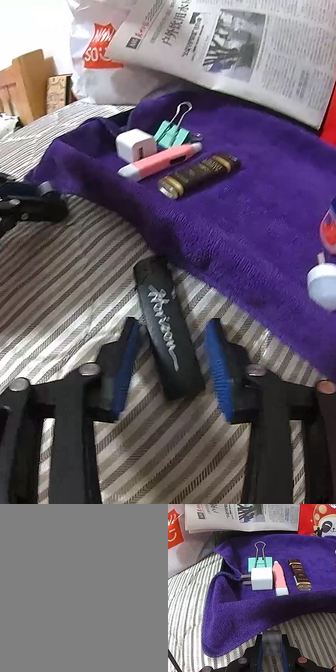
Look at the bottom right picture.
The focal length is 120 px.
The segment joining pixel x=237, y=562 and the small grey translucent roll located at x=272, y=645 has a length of 6.3 inches.
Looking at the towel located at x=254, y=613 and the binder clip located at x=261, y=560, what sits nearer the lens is the towel.
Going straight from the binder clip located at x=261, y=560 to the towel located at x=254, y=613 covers 4.4 inches.
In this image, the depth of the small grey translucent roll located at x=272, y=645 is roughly 4.0 inches.
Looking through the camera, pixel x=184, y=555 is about 8.8 inches away.
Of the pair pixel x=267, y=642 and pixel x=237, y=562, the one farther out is pixel x=237, y=562.
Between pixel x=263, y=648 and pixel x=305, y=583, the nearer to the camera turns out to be pixel x=263, y=648.
